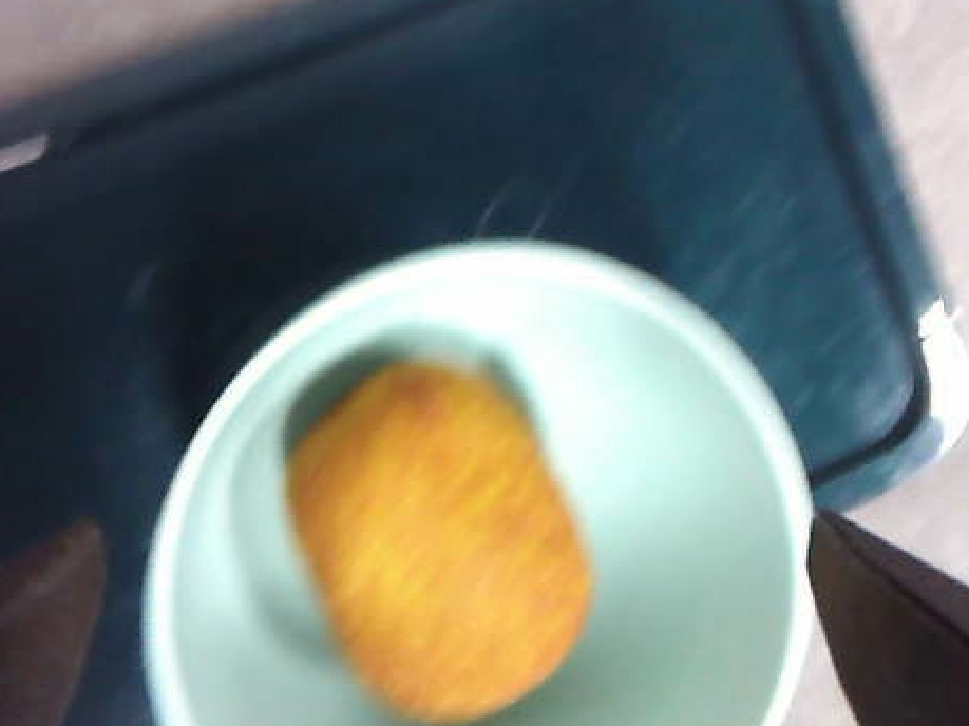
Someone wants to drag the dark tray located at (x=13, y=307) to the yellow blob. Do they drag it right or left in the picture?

right

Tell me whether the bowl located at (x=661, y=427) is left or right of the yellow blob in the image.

right

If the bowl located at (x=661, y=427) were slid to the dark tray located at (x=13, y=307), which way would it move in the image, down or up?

up

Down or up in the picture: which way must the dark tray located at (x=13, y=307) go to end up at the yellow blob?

down

